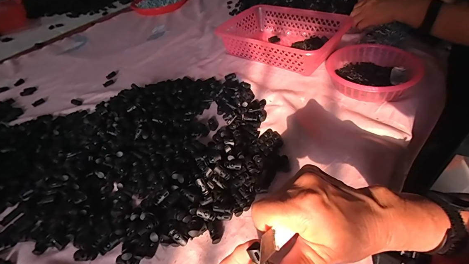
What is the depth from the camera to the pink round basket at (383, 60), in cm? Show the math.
Edge pixels: (326, 69), (424, 69)
Physical size across the line of sight ≈ 20.4 cm
Apparent size = 424 − 326 = 98 px
Focal length ≈ 250 px
Distance = focal length × physical size ÷ apparent size = 250 × 20.4 ÷ 98 = 52.0 cm
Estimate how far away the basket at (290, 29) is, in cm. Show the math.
Edge pixels: (215, 29), (337, 45)
Physical size across the line of sight ≈ 32.8 cm
Apparent size = √((337 − 215)² + (45 − 29)²) = 123 px
Distance = focal length × physical size ÷ apparent size = 250 × 32.8 ÷ 123 = 66.7 cm
